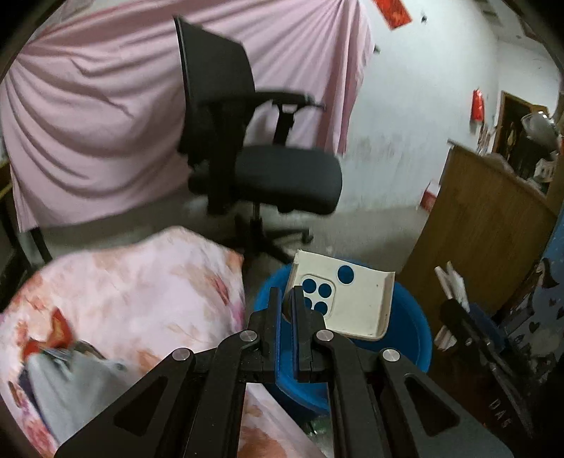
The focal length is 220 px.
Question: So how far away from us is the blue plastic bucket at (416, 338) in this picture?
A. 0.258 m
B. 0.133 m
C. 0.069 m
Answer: A. 0.258 m

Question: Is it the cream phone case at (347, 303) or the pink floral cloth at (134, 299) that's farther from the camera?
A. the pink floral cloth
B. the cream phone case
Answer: A. the pink floral cloth

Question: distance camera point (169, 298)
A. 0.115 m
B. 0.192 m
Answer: B. 0.192 m

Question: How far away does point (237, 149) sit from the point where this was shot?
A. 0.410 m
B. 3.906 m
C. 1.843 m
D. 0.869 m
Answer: A. 0.410 m

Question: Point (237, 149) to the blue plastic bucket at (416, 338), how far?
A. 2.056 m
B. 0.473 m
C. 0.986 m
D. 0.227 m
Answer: B. 0.473 m

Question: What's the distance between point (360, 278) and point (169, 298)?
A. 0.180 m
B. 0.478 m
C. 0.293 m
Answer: A. 0.180 m

